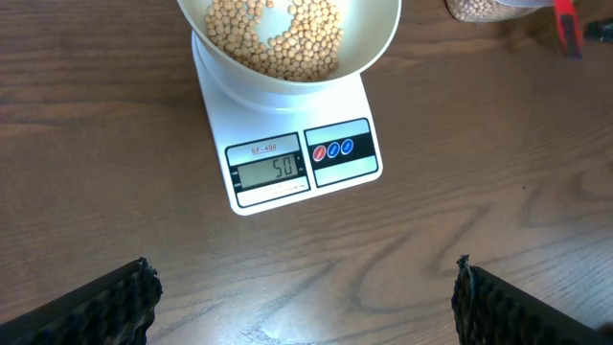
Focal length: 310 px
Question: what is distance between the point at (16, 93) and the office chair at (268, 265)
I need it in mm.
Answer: I'd need a view that shows the office chair, and this one doesn't.

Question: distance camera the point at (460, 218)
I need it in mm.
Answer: about 344mm

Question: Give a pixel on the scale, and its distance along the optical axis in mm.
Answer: (286, 125), 284mm

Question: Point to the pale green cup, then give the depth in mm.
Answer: No pale green cup in view, so I can't say.

